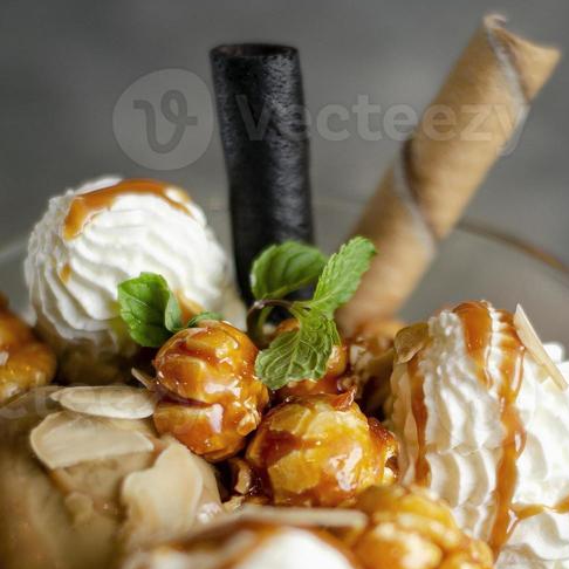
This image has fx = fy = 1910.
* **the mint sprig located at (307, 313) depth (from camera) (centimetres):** 33
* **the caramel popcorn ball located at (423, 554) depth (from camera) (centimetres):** 29
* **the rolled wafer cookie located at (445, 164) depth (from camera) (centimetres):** 37
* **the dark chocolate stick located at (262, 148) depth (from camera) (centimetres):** 36
